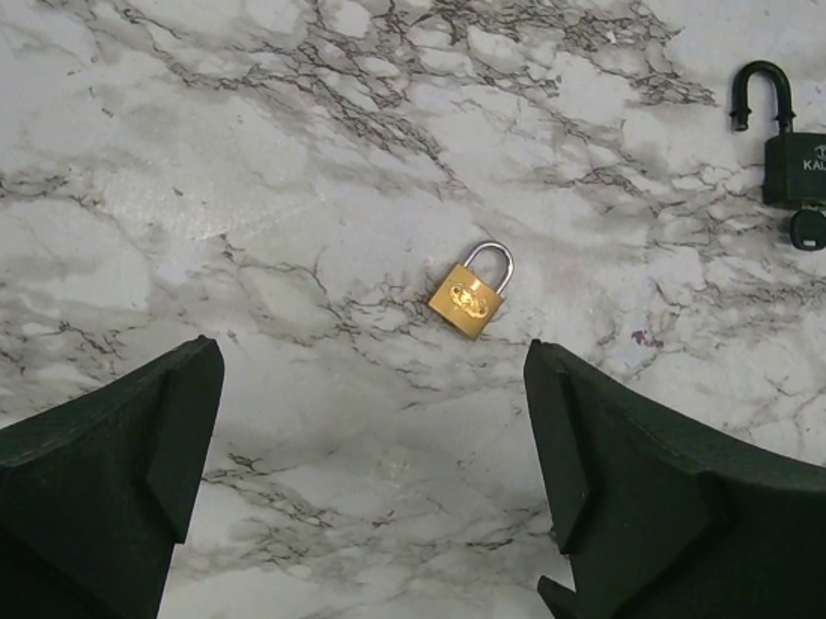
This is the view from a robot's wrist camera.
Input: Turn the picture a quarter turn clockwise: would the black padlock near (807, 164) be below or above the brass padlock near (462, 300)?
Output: below
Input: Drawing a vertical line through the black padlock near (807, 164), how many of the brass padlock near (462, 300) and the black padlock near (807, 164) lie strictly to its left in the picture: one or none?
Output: one
